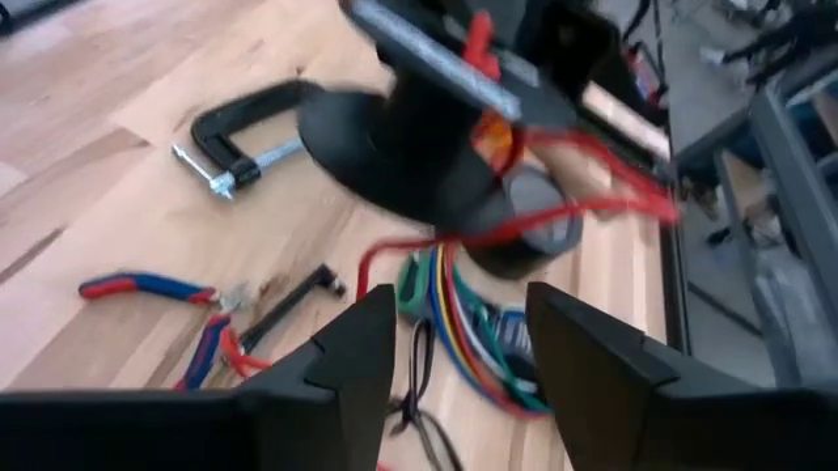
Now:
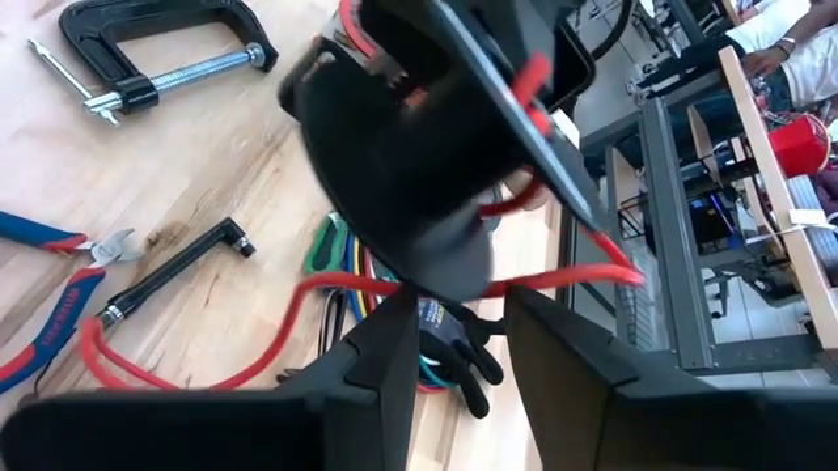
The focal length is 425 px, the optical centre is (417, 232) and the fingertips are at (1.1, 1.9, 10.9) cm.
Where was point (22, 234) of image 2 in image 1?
[172, 290]
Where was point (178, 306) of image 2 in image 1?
[289, 340]
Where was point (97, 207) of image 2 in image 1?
[222, 265]
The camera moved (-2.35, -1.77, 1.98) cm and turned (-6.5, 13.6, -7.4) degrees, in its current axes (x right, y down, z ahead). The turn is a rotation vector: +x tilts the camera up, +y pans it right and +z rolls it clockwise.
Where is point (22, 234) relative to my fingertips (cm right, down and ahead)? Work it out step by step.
Same point in image 1: (172, 290)
Lens distortion: small
With the camera's turn undone = (172, 290) rotated by (6.5, -13.6, 7.4) degrees = (11, 203)
Disparity in y = 203 - 234 = -31 px
Pixels from centre = 203 - 232 = -29 px
Depth = (focal length * move down - pixels from centre * move ahead) / disparity = (425 * (-1.77) - (-29) * 1.98) / (-31) = (-752.25 - (-57.42)) / (-31) = -694.83 / (-31) = 22.4 cm
Right of the camera: about -21.1 cm
Down from the camera: about 0.1 cm
From the fingertips = (right, down, depth) - fingertips = (-21.1, 0.1, 22.4) - (1.1, 1.9, 10.9) = (-22.2, -1.8, 11.5) cm
Would the fingertips close on that exact spot? no
